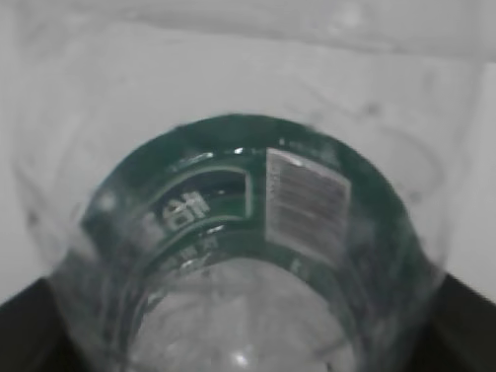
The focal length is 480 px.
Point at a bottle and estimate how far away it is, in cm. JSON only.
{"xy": [241, 84], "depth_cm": 31.4}
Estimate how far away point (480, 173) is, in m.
0.256
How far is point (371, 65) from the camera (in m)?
0.346
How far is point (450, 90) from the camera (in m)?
0.326
